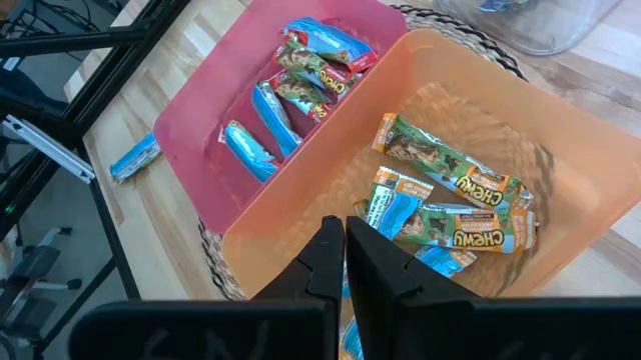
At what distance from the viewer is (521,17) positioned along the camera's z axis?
29.1 centimetres

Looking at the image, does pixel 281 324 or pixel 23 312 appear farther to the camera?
pixel 23 312

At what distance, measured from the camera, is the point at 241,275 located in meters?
0.274

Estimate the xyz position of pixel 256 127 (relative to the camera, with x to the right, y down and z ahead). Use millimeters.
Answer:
(-73, -60, 389)

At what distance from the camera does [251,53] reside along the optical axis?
0.401m

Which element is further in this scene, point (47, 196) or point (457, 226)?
point (47, 196)

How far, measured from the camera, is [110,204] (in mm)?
502

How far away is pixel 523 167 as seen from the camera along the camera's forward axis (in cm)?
25.7

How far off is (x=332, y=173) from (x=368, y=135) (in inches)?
1.98

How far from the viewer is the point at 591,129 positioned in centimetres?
19.3

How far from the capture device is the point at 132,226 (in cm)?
46.3

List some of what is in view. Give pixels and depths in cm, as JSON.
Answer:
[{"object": "orange bin", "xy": [561, 130], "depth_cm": 22.0}]

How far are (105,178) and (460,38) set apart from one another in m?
0.546

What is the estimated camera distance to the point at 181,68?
20.31 inches

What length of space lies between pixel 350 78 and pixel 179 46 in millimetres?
357

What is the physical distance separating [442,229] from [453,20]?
211 mm

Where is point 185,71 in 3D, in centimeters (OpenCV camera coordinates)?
(-20.7, -16.7, 50.8)

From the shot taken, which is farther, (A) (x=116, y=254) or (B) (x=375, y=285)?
(A) (x=116, y=254)
